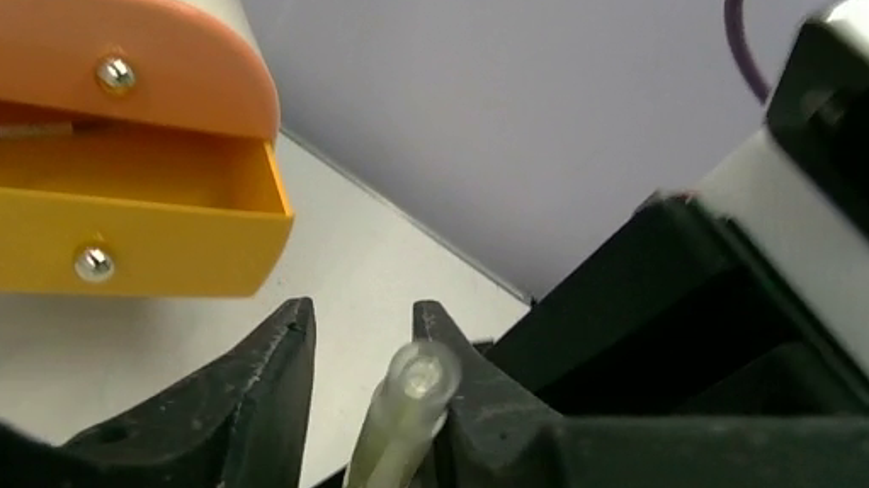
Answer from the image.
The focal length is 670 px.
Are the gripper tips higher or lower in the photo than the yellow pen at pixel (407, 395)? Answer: higher
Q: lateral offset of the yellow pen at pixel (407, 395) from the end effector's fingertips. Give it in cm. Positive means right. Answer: 0.8
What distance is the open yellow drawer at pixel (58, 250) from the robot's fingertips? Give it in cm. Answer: 27.0
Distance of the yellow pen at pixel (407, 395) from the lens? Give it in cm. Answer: 8.5
